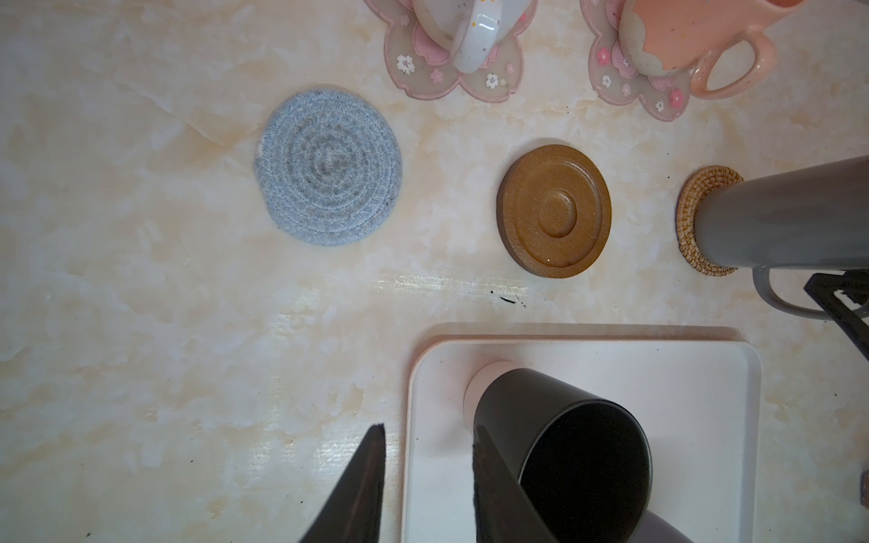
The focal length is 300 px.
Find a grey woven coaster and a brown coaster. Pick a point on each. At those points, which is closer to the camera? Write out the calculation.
Grey woven coaster: at (327, 164), depth ~ 22.6 cm
Brown coaster: at (553, 206), depth ~ 27.1 cm
Compare the depths: 22.6 < 27.1
Closer: grey woven coaster
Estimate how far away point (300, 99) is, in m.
0.221
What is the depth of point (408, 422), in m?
0.240
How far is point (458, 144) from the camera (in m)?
0.255
